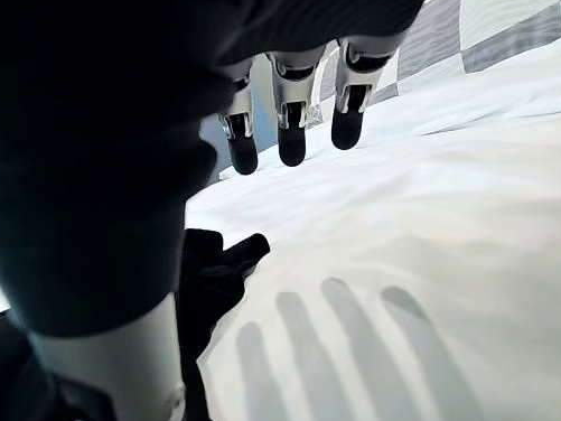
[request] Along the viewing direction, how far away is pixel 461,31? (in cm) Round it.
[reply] approximately 61 cm
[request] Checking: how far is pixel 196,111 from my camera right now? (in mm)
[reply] approximately 57 mm
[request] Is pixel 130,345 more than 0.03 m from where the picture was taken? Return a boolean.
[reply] true
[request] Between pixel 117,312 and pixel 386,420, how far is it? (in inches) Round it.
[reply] approximately 4 in
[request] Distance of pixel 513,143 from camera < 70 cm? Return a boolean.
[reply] true
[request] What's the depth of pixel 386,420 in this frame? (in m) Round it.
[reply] approximately 0.13 m
